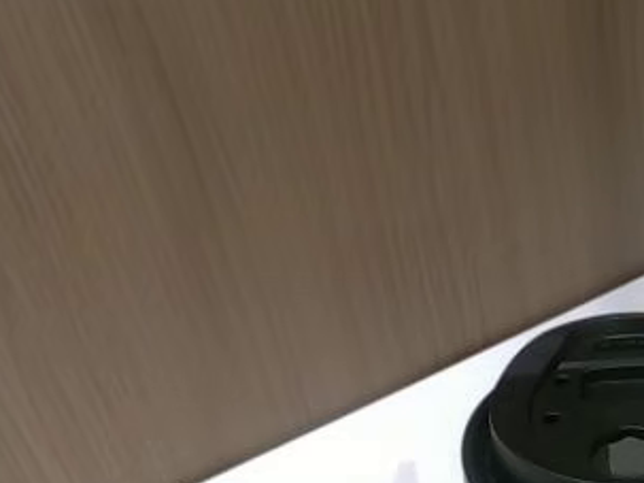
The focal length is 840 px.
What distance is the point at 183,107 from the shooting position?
32.8 cm

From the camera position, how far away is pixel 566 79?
0.387 m

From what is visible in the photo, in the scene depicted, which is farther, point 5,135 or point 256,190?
point 256,190

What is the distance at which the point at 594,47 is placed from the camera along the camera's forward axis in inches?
15.24

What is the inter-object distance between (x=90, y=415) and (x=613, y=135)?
0.276 m

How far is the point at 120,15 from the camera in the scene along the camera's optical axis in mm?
310

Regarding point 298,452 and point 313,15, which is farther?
point 298,452

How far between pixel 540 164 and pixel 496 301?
0.231ft

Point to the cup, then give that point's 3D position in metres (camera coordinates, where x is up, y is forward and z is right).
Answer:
(640, 467), at (-0.052, 0.185, 0.074)

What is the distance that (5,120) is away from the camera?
0.308 meters

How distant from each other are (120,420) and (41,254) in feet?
0.272

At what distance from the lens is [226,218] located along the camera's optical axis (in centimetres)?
34.9

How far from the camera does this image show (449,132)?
374mm

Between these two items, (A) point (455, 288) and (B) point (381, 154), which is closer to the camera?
(B) point (381, 154)

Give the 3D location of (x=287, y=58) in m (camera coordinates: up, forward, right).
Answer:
(0.070, 0.336, -0.012)

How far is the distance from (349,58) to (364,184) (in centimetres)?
5.3

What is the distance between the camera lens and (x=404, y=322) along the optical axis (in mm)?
401

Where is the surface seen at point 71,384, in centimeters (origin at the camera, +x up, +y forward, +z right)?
(-5.9, 34.9, -10.3)
